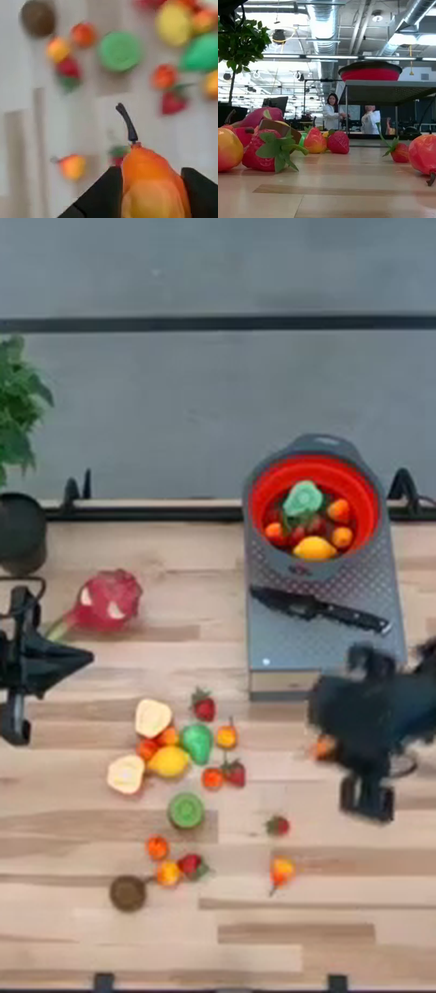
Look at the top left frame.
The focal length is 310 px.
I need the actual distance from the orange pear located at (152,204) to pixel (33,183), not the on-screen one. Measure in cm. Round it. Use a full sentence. Taking depth into account, the orange pear located at (152,204) and pixel (33,183) are 33 cm apart.
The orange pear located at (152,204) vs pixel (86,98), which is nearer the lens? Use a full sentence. Comparing how far the orange pear located at (152,204) and pixel (86,98) are from the camera, the nearer is the orange pear located at (152,204).
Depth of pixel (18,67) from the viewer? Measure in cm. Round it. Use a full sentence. The range from the camera to pixel (18,67) is 43 cm.
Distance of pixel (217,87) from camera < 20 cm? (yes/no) no
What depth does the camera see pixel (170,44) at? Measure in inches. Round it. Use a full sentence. In this image, the depth of pixel (170,44) is roughly 16 in.
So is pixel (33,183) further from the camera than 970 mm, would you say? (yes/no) no
